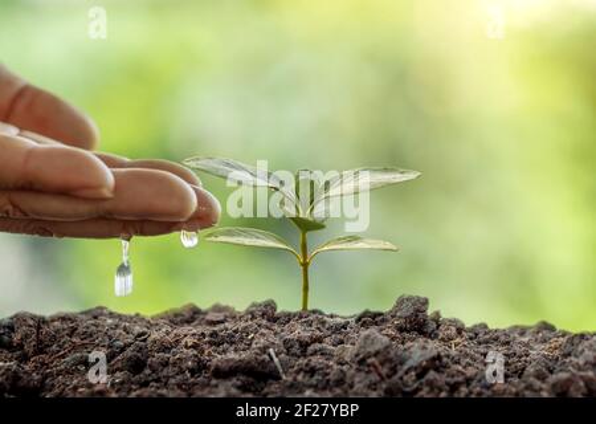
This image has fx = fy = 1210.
Is the small sprout at <301, 206> or the green leaf at <244, 176> the larger object? Answer in a sentence. The larger object between the green leaf at <244, 176> and the small sprout at <301, 206> turns out to be the small sprout.
What distance separates the green leaf at <244, 176> from the falling water drop at <123, 272>? A rough figure will do. Answer in a sentence. Between the green leaf at <244, 176> and the falling water drop at <123, 272>, the distance is 0.05 meters.
